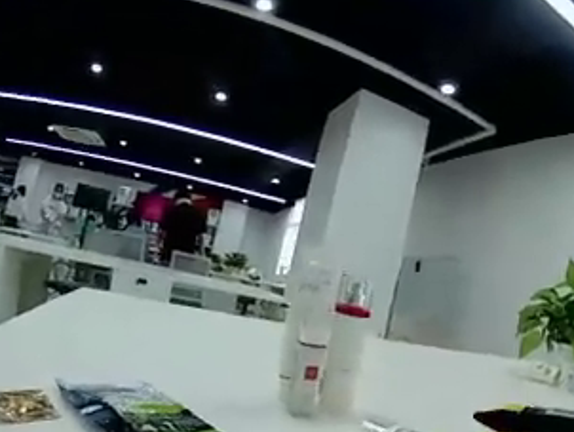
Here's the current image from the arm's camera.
Check: the point at x=394, y=136 nearer than 1 m to camera? Yes or no? no
Can you tell how far the point at x=211, y=372 is from the camera? 0.50 m
What's the camera depth reading for the point at x=548, y=282? 2.35 m
How do the point at x=567, y=236 and the point at x=559, y=25 compare, which is closer to the camera? the point at x=559, y=25
What's nearer the camera in this picture, the point at x=493, y=353 or the point at x=204, y=415? the point at x=204, y=415
